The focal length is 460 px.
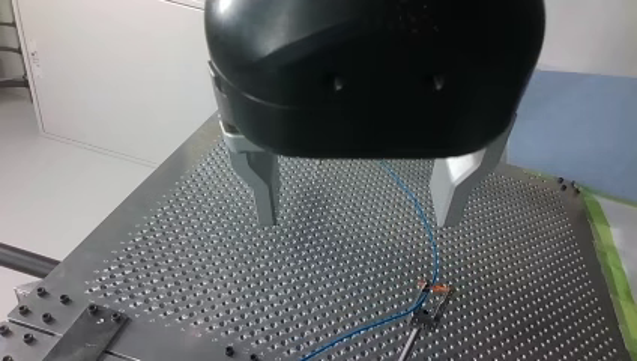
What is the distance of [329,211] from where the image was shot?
79.3 cm

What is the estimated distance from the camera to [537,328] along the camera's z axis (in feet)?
2.170

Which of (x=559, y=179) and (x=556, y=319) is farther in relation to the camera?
(x=559, y=179)

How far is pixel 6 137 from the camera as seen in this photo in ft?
6.340

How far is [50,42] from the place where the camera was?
1.706m

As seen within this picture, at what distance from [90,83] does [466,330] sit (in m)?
1.693

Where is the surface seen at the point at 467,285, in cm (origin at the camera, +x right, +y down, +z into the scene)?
(22.3, 13.9, 70.7)

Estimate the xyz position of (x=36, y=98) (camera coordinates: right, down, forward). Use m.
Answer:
(-1.173, -0.394, 1.872)

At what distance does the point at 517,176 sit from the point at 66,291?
0.884 meters

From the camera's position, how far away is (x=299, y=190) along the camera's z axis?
82.6cm

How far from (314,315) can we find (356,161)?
413mm

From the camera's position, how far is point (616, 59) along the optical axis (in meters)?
1.337

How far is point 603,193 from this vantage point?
1.046 m

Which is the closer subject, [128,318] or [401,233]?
[128,318]

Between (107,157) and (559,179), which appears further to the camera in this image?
(107,157)

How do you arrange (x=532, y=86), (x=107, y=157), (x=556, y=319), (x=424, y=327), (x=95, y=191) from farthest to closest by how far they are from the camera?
(x=107, y=157)
(x=95, y=191)
(x=532, y=86)
(x=556, y=319)
(x=424, y=327)

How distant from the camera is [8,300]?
1.366 m

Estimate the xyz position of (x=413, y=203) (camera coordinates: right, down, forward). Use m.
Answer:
(0.170, 0.017, 0.860)

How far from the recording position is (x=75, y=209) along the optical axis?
5.485 ft

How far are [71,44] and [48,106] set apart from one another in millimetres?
335

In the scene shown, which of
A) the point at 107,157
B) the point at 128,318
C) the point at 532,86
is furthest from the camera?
the point at 107,157

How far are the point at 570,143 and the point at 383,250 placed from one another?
745mm

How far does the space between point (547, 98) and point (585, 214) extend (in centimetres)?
48.8
